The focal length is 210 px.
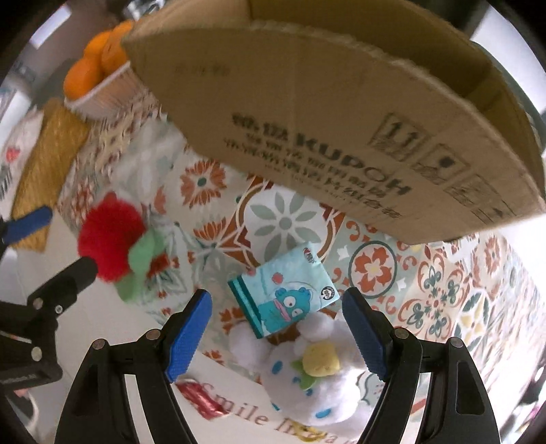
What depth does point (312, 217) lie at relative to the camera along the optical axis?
190mm

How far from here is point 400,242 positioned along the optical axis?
183 millimetres

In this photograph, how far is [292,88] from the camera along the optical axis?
0.064m

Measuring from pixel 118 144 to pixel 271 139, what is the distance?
256mm

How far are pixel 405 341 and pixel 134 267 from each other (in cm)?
19.1

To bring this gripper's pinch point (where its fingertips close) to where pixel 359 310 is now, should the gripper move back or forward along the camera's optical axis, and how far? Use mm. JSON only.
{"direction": "back", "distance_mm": 41}

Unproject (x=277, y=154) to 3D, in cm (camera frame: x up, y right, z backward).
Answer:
(5.1, 0.1, -12.7)

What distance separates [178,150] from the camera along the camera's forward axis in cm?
20.6

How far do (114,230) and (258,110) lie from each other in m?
0.147

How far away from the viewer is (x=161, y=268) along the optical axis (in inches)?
7.45

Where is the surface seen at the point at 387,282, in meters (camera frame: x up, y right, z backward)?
(-0.045, 0.106, -0.178)

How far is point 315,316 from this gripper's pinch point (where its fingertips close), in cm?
3.7

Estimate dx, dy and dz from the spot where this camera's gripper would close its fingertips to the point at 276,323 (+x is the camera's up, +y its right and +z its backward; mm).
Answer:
(-31, -1, -22)

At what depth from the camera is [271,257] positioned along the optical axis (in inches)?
7.33

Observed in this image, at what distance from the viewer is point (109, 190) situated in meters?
0.205

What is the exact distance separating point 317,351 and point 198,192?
17.6 centimetres

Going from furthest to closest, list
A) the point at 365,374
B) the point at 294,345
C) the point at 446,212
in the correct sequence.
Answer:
1. the point at 365,374
2. the point at 294,345
3. the point at 446,212

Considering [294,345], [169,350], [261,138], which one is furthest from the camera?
[294,345]

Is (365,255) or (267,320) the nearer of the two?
(267,320)

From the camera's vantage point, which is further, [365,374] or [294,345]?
[365,374]

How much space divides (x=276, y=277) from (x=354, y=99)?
128mm

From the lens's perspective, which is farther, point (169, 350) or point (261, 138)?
point (261, 138)

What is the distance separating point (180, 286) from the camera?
18.6 centimetres

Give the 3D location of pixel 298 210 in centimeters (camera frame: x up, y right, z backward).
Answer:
(2.2, 2.0, -19.1)

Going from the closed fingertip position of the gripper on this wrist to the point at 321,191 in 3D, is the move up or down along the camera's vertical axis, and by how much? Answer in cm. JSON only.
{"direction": "up", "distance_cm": 7.0}

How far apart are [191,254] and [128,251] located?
6.2 centimetres

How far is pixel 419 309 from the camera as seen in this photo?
0.172 meters
